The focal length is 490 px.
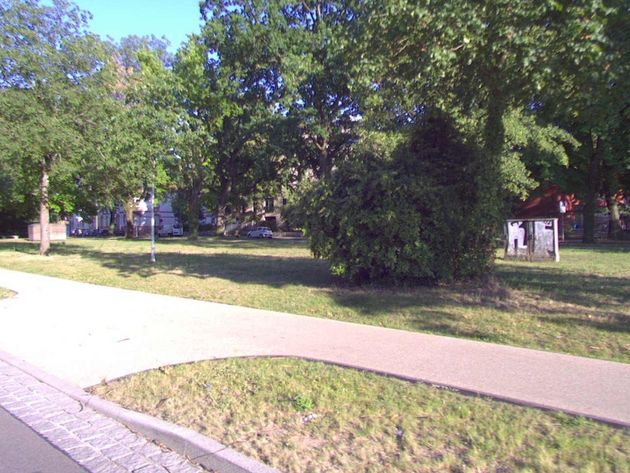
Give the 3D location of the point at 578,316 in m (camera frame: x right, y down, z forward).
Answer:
(3.46, 1.02, 6.34)

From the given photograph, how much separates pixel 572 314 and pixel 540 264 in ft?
24.7

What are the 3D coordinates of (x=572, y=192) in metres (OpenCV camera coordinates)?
(14.43, -2.38, 26.97)

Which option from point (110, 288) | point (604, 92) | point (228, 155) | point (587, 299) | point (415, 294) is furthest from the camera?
point (228, 155)

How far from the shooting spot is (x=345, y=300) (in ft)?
28.0

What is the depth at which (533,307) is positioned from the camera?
7011 millimetres

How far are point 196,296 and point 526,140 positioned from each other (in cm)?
1278

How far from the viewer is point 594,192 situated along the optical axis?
26319mm

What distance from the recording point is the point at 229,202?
50343 millimetres

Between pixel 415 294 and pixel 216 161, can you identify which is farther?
pixel 216 161

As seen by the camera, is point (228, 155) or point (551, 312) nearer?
point (551, 312)

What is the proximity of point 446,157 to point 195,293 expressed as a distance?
6.01 meters

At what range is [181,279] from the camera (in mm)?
12434

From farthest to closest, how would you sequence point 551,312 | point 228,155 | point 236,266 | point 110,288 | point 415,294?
point 228,155 > point 236,266 > point 110,288 > point 415,294 > point 551,312

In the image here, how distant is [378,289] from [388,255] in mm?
676

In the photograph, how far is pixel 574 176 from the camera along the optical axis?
25516mm

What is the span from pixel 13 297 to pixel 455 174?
9967mm

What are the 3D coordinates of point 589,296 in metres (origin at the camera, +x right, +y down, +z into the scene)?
(4.48, 0.94, 7.86)

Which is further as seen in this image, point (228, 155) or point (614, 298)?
point (228, 155)

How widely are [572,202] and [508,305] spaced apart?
23.1 m

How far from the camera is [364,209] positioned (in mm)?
9096

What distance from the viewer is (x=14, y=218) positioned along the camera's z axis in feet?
203

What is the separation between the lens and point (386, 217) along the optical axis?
8490mm
